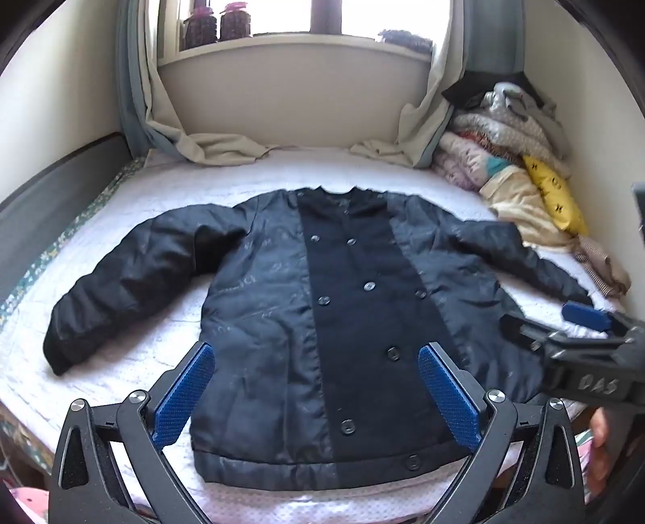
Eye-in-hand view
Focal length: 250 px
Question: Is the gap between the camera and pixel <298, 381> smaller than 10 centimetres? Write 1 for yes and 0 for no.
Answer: 0

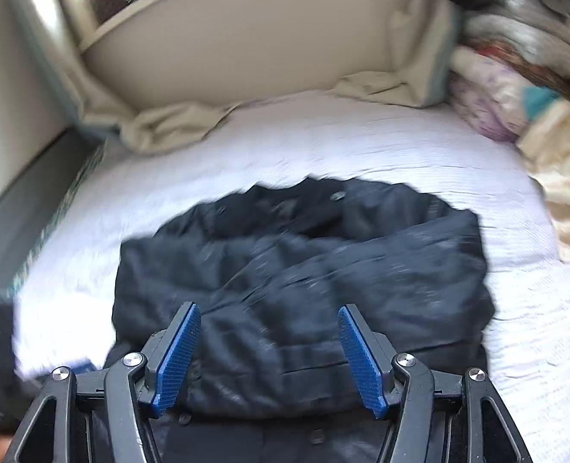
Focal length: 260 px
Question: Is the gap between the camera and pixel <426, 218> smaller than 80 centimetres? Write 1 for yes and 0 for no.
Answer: 1

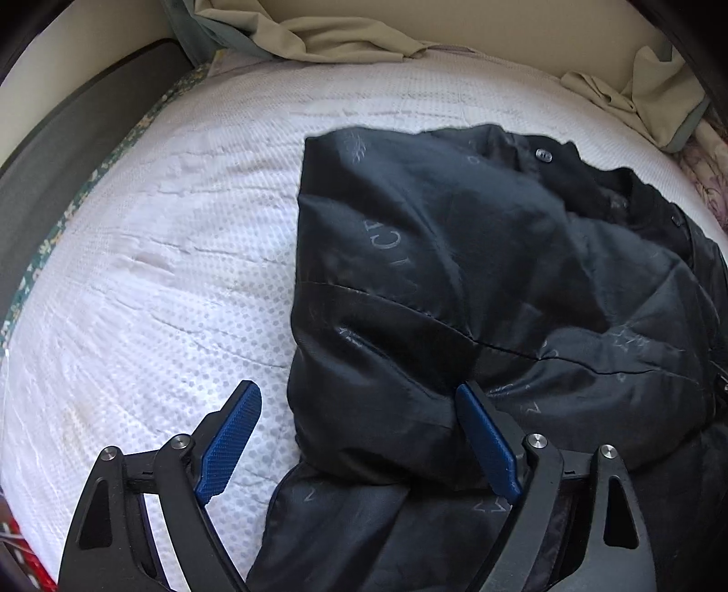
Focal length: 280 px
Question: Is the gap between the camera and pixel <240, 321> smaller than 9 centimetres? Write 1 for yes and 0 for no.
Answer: 0

